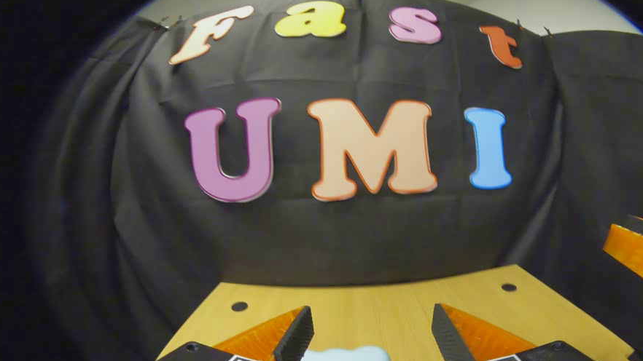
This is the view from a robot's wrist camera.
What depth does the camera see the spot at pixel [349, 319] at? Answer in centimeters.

48.4 cm

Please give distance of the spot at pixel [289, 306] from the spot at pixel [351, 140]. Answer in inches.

21.2 in

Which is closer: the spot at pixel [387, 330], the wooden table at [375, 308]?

The spot at pixel [387, 330]

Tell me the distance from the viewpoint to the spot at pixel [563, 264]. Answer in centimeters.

45.4 cm

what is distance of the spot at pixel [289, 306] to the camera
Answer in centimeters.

56.5 cm

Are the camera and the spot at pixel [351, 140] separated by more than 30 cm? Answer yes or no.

Yes

